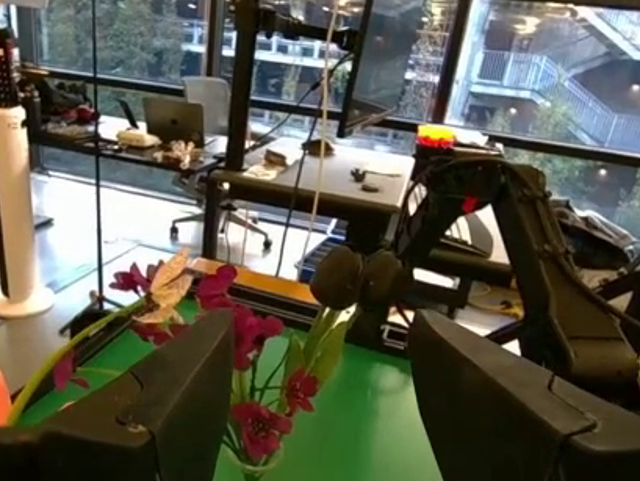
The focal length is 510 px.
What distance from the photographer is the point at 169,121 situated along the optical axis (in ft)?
7.922

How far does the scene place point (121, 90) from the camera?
3.497m

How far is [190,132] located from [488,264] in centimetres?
169.2

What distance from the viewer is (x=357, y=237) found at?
1189mm

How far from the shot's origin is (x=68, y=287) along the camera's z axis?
2.514 metres

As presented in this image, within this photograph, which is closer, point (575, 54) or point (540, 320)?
point (540, 320)

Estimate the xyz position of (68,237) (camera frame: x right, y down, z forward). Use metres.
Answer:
(-1.606, -0.021, 3.082)

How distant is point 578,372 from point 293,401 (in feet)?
0.743

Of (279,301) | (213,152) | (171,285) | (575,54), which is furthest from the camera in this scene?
(575,54)

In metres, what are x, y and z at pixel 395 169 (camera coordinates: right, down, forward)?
(0.209, -0.199, 1.470)

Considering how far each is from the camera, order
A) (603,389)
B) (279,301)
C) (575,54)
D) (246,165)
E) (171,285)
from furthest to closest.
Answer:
(575,54)
(246,165)
(279,301)
(603,389)
(171,285)

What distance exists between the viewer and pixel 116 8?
3.346 m

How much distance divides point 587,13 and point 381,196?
8.767 feet

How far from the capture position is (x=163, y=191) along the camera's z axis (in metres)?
3.599

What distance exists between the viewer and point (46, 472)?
3.4 cm

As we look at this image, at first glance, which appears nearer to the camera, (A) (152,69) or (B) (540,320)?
(B) (540,320)

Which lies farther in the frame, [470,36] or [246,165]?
[470,36]

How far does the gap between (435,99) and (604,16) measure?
1.014 meters

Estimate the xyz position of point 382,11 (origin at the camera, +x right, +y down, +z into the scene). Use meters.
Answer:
(0.128, -0.478, 1.085)

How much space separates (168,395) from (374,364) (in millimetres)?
775

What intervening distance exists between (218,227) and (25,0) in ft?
6.902

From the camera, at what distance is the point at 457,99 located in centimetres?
339.3

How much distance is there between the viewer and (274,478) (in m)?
0.566
